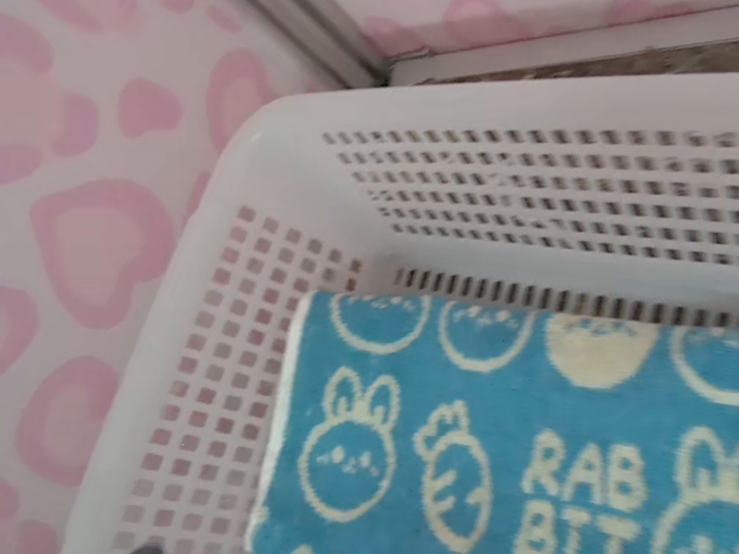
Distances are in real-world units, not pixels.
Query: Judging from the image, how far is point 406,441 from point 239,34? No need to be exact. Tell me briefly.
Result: Somewhere around 0.26m.
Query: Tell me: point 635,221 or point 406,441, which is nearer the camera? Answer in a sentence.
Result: Point 635,221 is the nearer one.
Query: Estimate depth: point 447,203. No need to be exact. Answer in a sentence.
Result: The camera is 0.33m from point 447,203.
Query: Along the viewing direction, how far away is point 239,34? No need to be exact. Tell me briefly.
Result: 0.43m or so.
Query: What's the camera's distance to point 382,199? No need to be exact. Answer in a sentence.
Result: The depth is 0.36m.
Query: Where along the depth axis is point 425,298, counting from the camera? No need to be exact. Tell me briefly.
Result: Close to 0.35m.
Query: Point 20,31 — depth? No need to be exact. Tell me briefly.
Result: 0.35m.
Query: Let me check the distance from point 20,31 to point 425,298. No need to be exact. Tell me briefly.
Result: About 0.23m.
